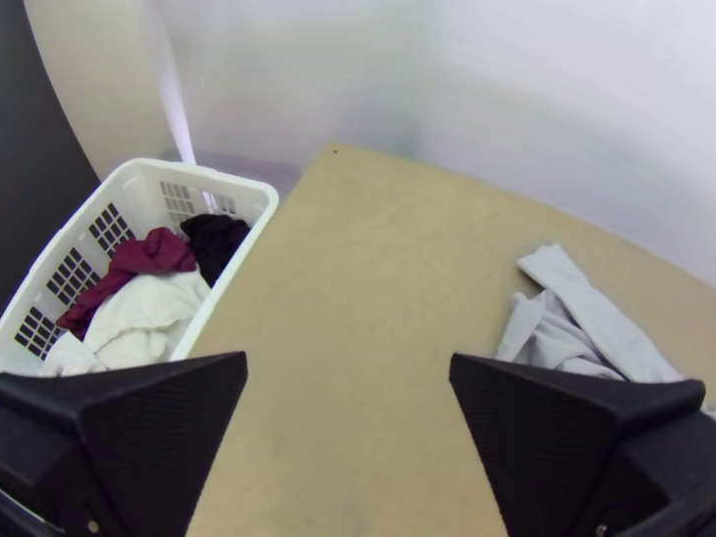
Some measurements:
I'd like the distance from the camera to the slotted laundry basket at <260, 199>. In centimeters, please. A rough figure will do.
Looks like 55 cm.
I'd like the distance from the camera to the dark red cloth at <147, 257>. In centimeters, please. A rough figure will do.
Looks like 49 cm.
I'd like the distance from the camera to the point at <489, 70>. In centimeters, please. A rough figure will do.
Looks like 45 cm.
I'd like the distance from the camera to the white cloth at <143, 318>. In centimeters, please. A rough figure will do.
Looks like 46 cm.
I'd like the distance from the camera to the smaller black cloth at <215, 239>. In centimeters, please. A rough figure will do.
Looks like 59 cm.
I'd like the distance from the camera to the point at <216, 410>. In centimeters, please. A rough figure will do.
Looks like 8 cm.
